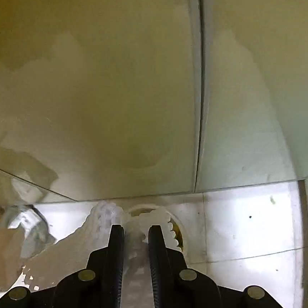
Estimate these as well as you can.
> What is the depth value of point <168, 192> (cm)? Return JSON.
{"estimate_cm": 58.1}
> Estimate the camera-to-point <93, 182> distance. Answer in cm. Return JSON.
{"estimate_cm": 44.0}
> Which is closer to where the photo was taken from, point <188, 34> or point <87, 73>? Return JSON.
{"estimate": "point <188, 34>"}
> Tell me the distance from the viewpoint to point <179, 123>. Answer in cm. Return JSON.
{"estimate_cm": 24.1}
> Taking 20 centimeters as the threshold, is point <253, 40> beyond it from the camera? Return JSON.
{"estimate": false}
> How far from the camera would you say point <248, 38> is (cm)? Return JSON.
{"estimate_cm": 13.0}
